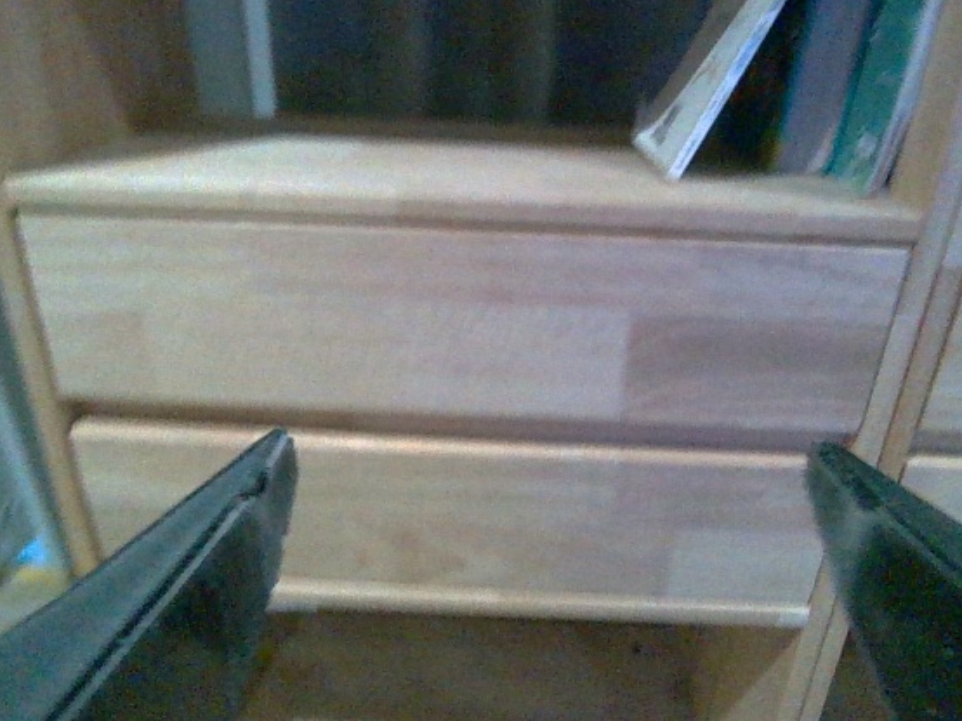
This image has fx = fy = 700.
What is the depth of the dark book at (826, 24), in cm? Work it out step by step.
Physical span ≈ 3.7 cm
Edge pixels: (804, 18), (861, 35)
Apparent span = √((861 - 804)² + (35 - 18)²) = 59 px
Depth = focal length · physical span / apparent span = 700 · 3.7 / 59 = 43.9 cm
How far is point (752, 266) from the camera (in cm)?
42.0
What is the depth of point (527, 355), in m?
0.447
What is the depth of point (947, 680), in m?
0.075
